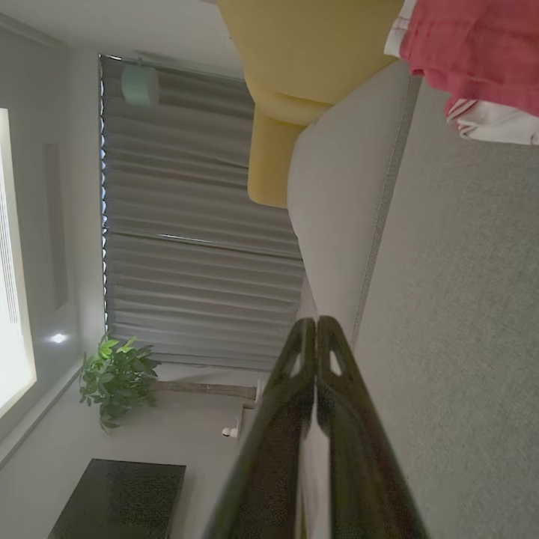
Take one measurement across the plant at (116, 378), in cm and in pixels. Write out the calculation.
True span ~ 69.7 cm
Edges: (80, 400), (150, 358)
Span in pixels = sqrt((150 - 80)**2 + (400 - 358)**2) = 82 px
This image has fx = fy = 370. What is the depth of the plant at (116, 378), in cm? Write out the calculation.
Distance from the camera = focal length * true span / span in pixels = 370 * 69.7 / 82 = 314.5 cm
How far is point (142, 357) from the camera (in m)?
3.366
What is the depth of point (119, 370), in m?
3.298
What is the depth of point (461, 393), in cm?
21.1
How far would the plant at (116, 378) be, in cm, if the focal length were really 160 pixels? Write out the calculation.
Distance from the camera = focal length * true span / span in pixels = 160 * 69.7 / 82 = 136.0 cm
